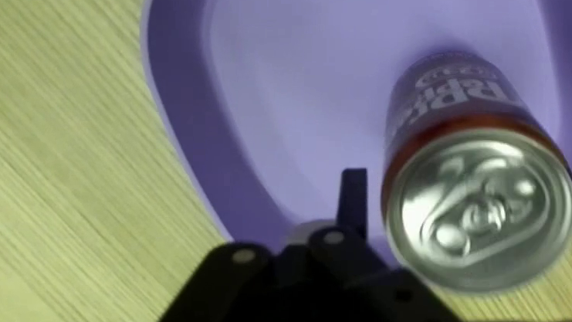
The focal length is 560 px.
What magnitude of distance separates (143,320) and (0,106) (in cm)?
13.9

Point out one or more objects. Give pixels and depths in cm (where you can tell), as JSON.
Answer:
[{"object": "dark red Dr Pepper can", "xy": [451, 89]}, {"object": "purple plate", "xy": [304, 20], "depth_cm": 25.5}]

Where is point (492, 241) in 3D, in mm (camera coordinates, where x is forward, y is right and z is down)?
(146, 55, 22)

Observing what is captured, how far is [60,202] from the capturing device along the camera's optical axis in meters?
0.32

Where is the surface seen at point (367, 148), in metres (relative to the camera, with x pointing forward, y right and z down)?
(0.272, 0.040, -0.006)

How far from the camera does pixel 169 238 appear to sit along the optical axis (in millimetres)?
320

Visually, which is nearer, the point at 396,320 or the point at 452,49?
the point at 396,320

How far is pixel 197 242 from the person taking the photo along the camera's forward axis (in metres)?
0.32

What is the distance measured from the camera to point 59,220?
1.080ft

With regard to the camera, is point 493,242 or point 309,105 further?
point 309,105

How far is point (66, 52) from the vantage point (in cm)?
28.9

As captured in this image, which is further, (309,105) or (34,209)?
(34,209)

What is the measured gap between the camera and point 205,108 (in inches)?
10.80

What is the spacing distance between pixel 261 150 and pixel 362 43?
7.4 cm

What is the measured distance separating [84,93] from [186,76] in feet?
0.20

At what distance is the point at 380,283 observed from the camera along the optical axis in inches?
3.76

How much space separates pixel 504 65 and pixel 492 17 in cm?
2.3

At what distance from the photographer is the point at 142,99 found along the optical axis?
0.952 ft
